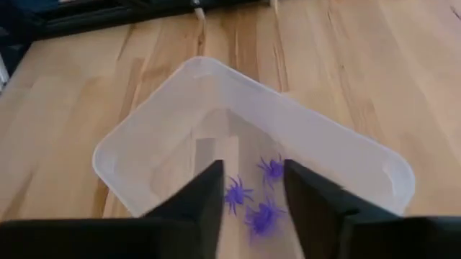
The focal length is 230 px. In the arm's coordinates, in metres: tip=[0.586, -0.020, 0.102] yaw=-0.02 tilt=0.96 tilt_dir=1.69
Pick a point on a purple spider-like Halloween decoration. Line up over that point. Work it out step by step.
Purple spider-like Halloween decoration: pixel (260, 219)
Going straight down, the gripper lands at: (272, 217)
Offset right in the picture ≈ -0.010 m
Offset up in the picture ≈ -0.001 m
Picture right, in the arm's axes = (cos(yaw), sin(yaw)) = (cos(-0.02), sin(-0.02)) = (1.000, -0.020)
Picture up, in the arm's axes = (-sin(yaw), cos(yaw)) = (0.020, 1.000)
Move = offset right × picture right + offset up × picture up = -0.010 × (1.000, -0.020) + (-0.001) × (0.020, 1.000) = (-0.010, -0.001) m
Goal = tip + move = (0.586, -0.020) + (-0.010, -0.001) = (0.576, -0.021) m
Distance to move = √((-0.010)² + (-0.001)²) = 0.010 m
Lined up already (within 0.02 m)? 0.010 < 0.02, so yes
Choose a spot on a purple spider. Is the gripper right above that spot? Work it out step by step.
Purple spider: pixel (238, 193)
Going straight down, the gripper lands at: (272, 217)
Offset right in the picture ≈ -0.028 m
Offset up in the picture ≈ 0.020 m
Picture right, in the arm's axes = (cos(yaw), sin(yaw)) = (cos(-0.02), sin(-0.02)) = (1.000, -0.020)
Picture up, in the arm's axes = (-sin(yaw), cos(yaw)) = (0.020, 1.000)
Move = offset right × picture right + offset up × picture up = -0.028 × (1.000, -0.020) + 0.020 × (0.020, 1.000) = (-0.028, 0.021) m
Goal = tip + move = (0.586, -0.020) + (-0.028, 0.021) = (0.558, 0.001) m
Distance to move = √((-0.028)² + 0.021²) = 0.035 m
Lined up (within 0.02 m)? 0.035 ≥ 0.02, so no
